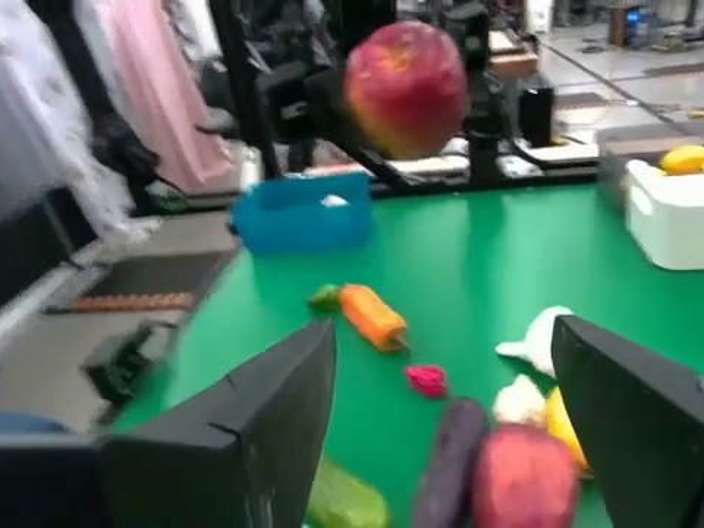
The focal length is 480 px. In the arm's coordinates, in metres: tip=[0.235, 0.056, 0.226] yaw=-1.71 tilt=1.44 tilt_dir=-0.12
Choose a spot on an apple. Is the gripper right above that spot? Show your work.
Apple: at (405, 68)
Going straight down, the gripper lands: below the picture
Error right in the picture: about 0.001 m
Error up in the picture: about 0.207 m
Picture right, in the arm's axes = (cos(yaw), sin(yaw)) = (cos(-1.71), sin(-1.71)) = (-0.139, -0.990)
Picture up, in the arm's axes = (-sin(yaw), cos(yaw)) = (0.990, -0.139)
Move = error right * picture right + error up * picture up = 0.001 * (-0.139, -0.990) + 0.207 * (0.990, -0.139) = (0.205, -0.030) m
Target = tip + move = (0.235, 0.056) + (0.205, -0.030) = (0.440, 0.026) m
Length of the move = sqrt(0.205^2 + (-0.030)^2) = 0.207 m
Lined up (within 0.02 m)? 0.207 >= 0.02, so no
